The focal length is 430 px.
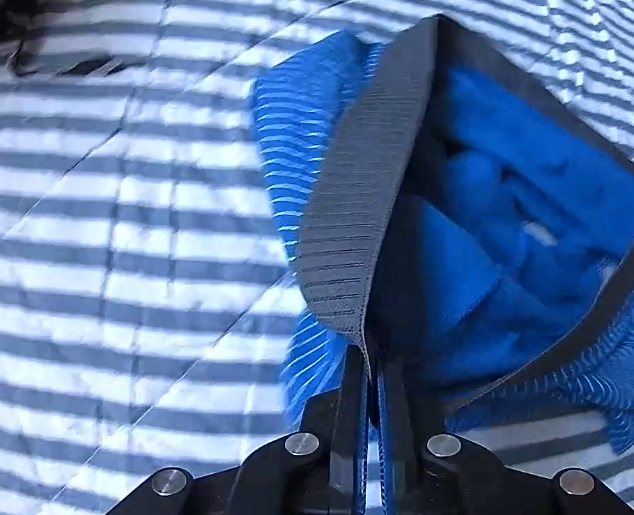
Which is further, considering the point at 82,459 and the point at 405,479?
the point at 82,459

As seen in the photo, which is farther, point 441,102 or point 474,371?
point 441,102

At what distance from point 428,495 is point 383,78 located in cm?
15.5

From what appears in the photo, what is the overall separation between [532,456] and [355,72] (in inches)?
8.17

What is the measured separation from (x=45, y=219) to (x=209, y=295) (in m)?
0.09

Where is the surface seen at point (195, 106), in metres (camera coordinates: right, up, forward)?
(-0.061, 0.073, 0.196)

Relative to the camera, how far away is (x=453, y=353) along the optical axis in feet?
0.51

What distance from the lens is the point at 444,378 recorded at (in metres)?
0.15

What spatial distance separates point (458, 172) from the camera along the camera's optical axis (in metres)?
0.19

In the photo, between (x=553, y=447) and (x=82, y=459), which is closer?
(x=82, y=459)

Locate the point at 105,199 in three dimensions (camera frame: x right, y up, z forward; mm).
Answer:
(-98, 25, 178)

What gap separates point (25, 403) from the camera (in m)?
0.15

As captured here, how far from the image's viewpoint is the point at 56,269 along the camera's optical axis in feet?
0.55

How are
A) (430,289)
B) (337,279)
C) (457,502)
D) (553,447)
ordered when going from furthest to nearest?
(553,447) → (430,289) → (337,279) → (457,502)

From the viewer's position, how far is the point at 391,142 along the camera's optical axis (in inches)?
5.63

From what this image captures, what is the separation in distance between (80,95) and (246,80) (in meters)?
0.09

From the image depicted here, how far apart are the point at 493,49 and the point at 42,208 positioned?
0.25 metres

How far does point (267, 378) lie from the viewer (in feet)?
0.57

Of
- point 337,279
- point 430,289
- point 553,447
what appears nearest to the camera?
point 337,279

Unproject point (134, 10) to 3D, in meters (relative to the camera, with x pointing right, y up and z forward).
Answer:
(-0.111, 0.140, 0.203)

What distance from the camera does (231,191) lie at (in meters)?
0.19

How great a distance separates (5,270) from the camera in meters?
0.16

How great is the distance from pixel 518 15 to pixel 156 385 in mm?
331
